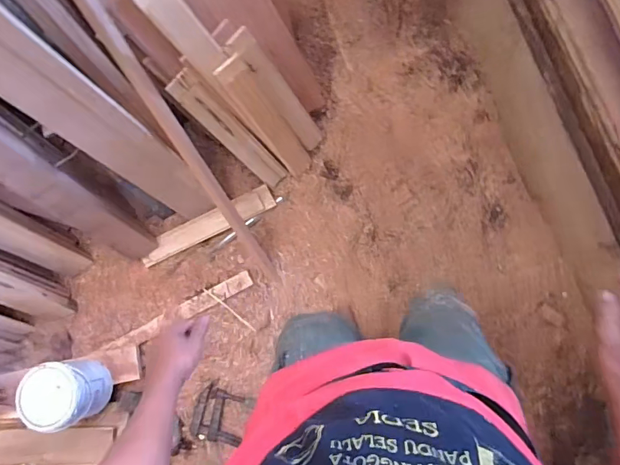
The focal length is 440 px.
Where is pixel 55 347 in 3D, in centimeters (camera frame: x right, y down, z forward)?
(-90.0, 40.7, 155.4)

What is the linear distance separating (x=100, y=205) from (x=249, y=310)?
0.582m

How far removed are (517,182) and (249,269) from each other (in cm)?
90.3

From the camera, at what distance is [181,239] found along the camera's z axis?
5.009ft

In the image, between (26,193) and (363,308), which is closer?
(26,193)

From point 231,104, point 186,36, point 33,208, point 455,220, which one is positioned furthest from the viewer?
point 455,220

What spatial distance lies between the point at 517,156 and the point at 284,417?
4.052 feet

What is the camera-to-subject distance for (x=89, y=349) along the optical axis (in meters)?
1.624

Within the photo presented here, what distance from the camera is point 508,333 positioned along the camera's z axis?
4.643ft

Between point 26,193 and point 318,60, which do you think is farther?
point 318,60

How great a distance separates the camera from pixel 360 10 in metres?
1.459

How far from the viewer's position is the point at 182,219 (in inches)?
59.41

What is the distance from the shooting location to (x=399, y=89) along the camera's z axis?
143.1 centimetres

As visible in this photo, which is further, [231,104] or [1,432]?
[1,432]

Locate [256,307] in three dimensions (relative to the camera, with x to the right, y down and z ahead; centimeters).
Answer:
(-18.0, 25.5, 149.4)

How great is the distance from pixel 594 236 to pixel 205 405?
129.2 centimetres

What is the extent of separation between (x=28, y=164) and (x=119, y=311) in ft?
2.147

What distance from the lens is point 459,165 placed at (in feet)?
4.698

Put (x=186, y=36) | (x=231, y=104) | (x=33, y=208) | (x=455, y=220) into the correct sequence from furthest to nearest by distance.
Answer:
(x=455, y=220) → (x=33, y=208) → (x=231, y=104) → (x=186, y=36)

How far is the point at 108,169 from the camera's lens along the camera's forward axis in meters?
1.253

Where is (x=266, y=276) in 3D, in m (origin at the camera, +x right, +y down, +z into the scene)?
(-0.144, 0.147, 1.477)

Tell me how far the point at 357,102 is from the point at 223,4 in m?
0.563

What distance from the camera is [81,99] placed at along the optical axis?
987 millimetres
